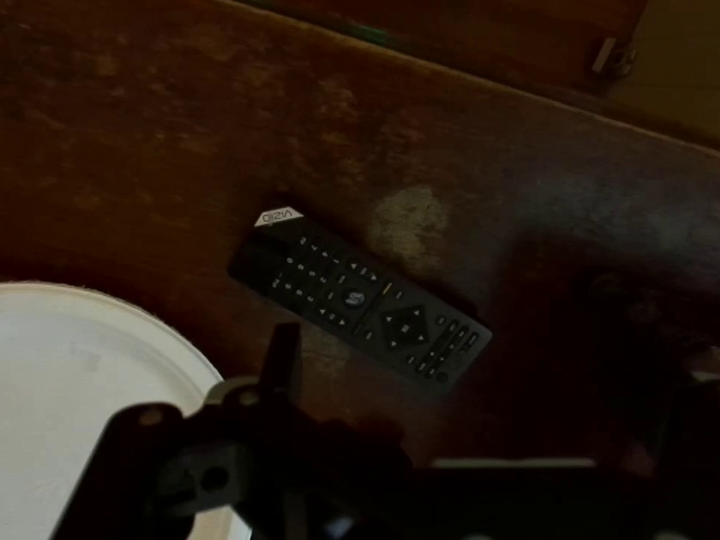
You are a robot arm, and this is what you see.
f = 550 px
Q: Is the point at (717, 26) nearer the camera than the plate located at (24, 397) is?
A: no
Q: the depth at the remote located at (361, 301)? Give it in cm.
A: Estimated at 33.0 cm.
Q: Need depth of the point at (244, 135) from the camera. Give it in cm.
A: Depth: 31.8 cm.
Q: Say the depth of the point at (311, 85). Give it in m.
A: Maybe 0.310 m.
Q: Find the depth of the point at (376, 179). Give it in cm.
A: Depth: 33.1 cm.
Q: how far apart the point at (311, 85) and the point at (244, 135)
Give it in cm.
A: I'd say 4.8 cm.
